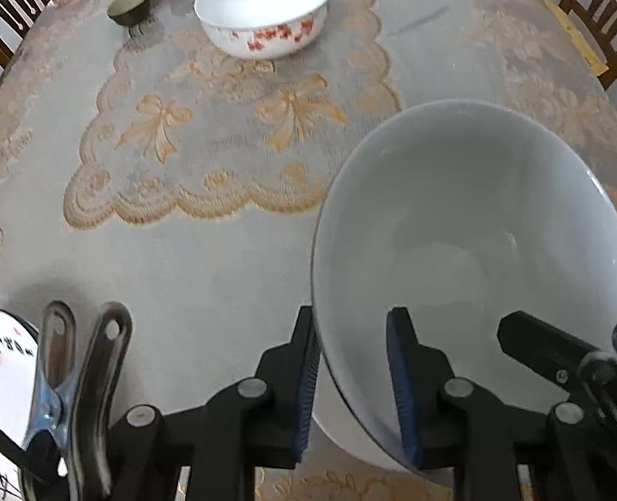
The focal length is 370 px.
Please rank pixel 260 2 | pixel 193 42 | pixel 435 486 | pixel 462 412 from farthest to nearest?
pixel 193 42
pixel 260 2
pixel 435 486
pixel 462 412

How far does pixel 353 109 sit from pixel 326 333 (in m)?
0.242

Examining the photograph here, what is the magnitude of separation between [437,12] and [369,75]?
5.85 inches

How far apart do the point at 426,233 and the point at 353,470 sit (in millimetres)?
160

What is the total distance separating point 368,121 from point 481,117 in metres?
0.180

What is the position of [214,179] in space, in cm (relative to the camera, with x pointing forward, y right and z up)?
(27.3, -7.3, 5.4)

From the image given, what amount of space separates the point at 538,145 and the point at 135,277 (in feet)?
0.857

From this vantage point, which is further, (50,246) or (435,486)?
(50,246)

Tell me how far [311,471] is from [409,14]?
1.424ft

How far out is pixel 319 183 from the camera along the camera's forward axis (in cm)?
26.7

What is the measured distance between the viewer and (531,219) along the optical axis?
0.426ft

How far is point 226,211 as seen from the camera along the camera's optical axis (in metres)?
0.263

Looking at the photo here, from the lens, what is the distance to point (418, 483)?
192 mm

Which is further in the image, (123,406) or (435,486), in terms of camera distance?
(123,406)

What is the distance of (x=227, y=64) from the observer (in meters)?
0.317

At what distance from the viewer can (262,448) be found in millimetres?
69

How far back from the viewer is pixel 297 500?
0.195 m

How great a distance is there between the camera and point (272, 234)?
255 millimetres

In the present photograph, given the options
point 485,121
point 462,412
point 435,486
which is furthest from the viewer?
point 435,486

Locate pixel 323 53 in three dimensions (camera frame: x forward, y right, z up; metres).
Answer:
(0.313, 0.011, 0.187)

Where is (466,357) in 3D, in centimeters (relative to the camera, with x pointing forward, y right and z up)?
(13.7, 6.4, -4.5)

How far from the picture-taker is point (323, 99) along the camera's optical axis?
293 millimetres
